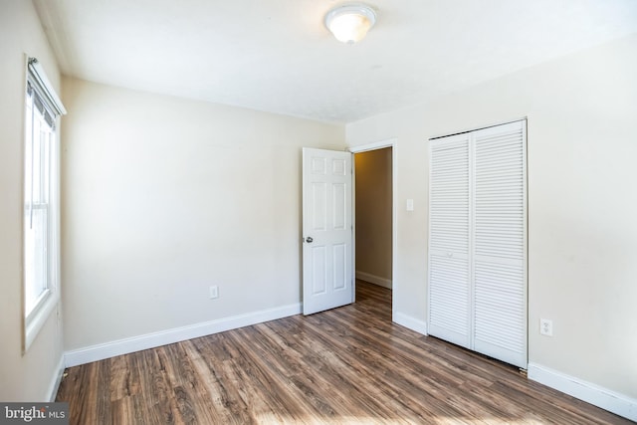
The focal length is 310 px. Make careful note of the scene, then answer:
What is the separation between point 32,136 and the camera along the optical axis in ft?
6.02

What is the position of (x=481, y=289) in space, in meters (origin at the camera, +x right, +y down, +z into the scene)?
(1.44, 0.68, 2.71)

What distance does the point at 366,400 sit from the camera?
2.10 meters

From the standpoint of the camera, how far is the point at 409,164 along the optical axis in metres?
3.30

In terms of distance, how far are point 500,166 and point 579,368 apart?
1558 millimetres

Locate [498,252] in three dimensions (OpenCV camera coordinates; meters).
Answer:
(1.52, 0.34, 2.59)

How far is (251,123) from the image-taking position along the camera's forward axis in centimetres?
342

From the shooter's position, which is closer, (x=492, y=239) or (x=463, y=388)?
(x=463, y=388)

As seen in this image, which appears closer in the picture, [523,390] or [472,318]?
[523,390]

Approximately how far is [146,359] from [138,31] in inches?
100.0

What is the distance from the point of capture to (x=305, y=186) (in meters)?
3.68

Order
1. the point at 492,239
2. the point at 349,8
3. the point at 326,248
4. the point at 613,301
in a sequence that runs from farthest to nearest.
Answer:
1. the point at 326,248
2. the point at 492,239
3. the point at 613,301
4. the point at 349,8

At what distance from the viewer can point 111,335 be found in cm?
270

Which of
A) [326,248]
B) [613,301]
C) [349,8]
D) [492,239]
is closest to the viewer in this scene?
[349,8]

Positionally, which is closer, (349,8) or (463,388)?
(349,8)

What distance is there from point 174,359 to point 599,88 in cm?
382

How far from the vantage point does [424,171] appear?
10.4 feet

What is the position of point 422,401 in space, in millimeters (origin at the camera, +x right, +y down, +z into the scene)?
(708, 1287, 2086)

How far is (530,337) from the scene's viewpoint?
2.37m

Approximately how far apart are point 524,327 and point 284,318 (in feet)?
7.82

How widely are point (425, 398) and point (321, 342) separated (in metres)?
1.11

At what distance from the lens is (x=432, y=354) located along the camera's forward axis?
2742 millimetres

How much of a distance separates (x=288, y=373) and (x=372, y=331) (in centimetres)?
115
